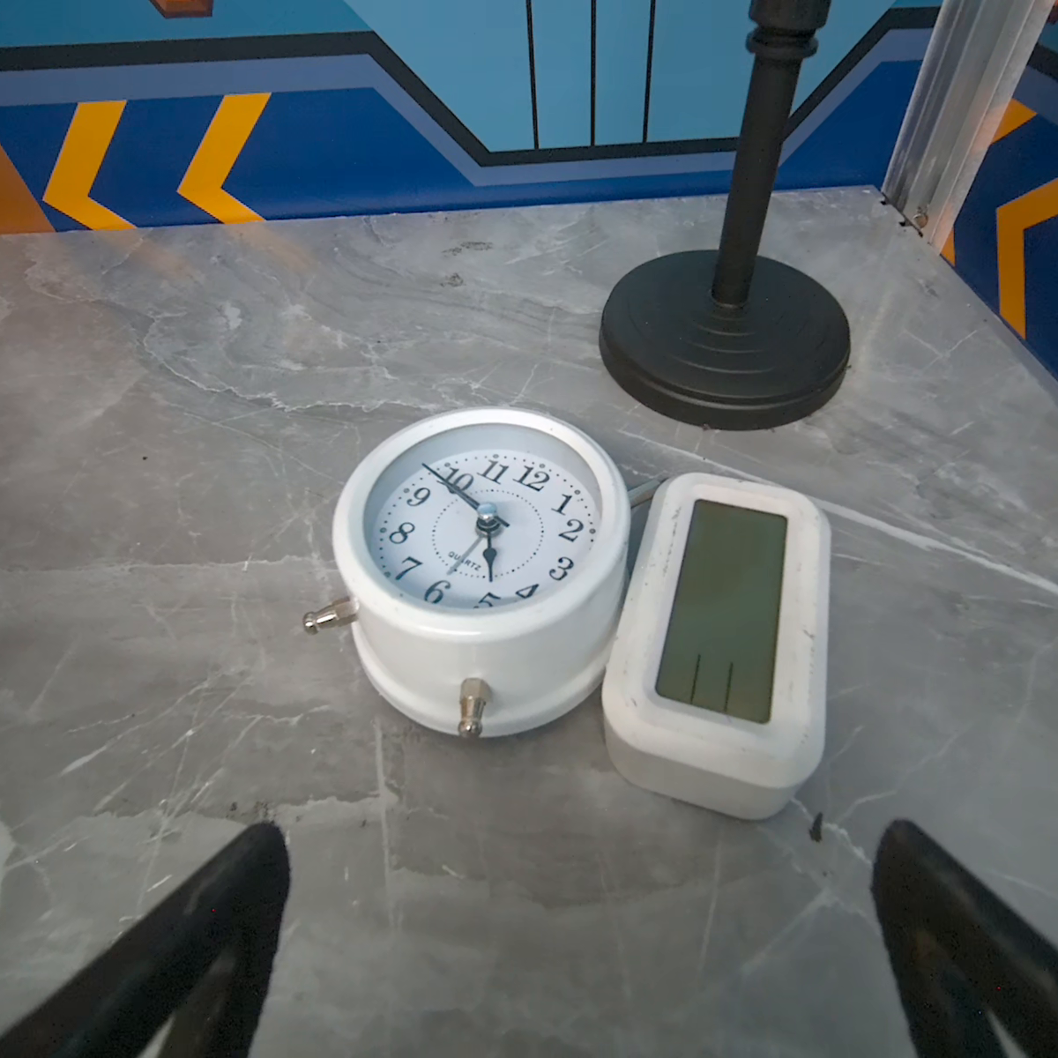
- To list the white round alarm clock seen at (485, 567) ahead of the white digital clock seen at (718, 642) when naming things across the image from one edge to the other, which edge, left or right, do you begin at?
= left
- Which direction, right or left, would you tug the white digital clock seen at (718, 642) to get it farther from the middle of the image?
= right
